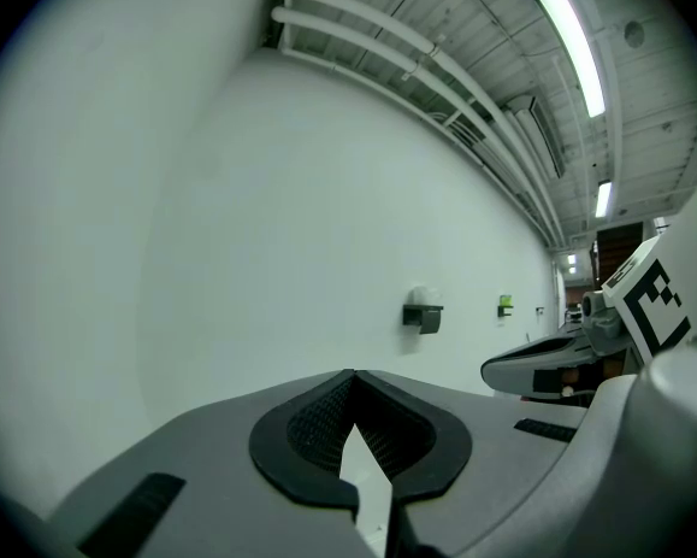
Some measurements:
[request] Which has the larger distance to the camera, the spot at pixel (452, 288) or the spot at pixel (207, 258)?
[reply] The spot at pixel (452, 288) sits farther back.
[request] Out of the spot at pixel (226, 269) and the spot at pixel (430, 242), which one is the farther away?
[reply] The spot at pixel (430, 242) lies farther out.
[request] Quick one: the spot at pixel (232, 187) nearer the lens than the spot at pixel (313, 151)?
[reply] yes
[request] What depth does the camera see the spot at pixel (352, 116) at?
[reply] Somewhere near 34 inches.
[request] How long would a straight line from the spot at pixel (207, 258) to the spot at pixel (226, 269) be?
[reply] They're about 3 inches apart.
